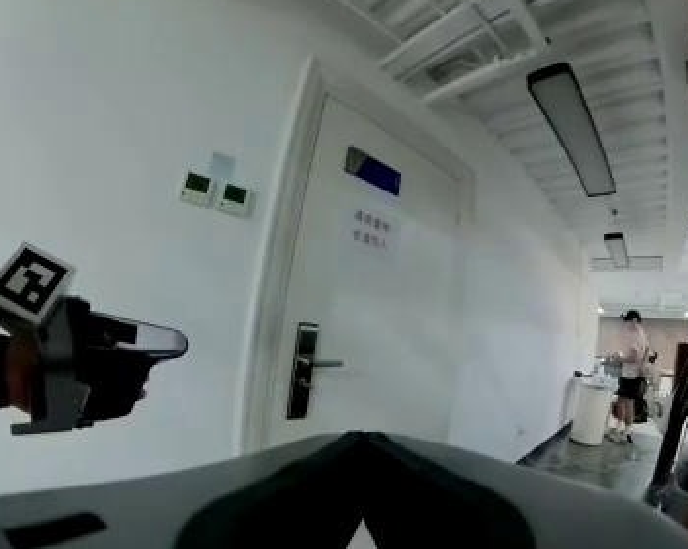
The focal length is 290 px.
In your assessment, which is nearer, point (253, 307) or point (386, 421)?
point (253, 307)

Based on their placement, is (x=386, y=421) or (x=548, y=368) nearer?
(x=386, y=421)

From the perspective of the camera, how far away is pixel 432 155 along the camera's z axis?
1.395 meters

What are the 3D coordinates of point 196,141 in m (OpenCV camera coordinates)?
(-0.447, -0.401, 0.809)

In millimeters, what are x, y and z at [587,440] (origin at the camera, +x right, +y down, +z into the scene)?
(2794, 1917, 2448)

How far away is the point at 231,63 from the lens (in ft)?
2.823

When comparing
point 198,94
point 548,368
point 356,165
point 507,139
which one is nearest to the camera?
point 198,94

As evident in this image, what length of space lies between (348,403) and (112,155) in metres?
1.134

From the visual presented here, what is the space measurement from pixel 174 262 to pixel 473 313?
1.490 m

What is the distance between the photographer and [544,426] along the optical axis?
93.97 inches

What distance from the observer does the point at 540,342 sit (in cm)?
222.9

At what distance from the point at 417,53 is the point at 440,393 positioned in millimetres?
1624

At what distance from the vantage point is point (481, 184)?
1684 millimetres

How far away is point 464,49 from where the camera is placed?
1.223 metres

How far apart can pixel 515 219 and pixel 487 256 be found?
54.6 centimetres

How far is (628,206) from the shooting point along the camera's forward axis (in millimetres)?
2084

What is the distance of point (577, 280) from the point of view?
9.985 ft

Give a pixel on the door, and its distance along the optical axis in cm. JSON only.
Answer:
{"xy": [372, 313], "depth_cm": 116.2}
